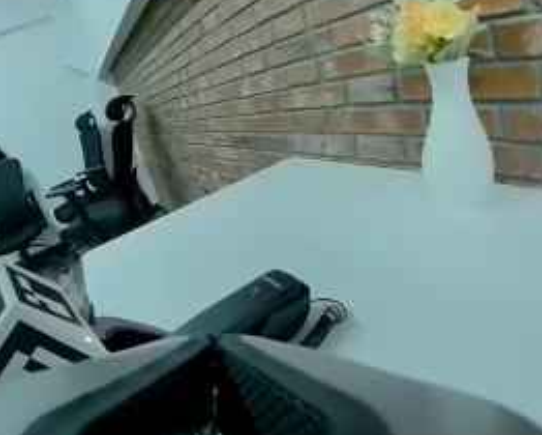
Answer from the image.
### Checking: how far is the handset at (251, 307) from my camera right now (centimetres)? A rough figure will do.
About 29 cm

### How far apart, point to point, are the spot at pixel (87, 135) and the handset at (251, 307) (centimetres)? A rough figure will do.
About 250 cm

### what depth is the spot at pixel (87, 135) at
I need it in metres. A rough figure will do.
About 2.19 m

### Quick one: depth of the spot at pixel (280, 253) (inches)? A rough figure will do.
About 18 in

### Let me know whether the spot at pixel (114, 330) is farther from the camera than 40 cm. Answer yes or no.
No

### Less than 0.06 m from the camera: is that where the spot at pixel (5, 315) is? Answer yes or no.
No

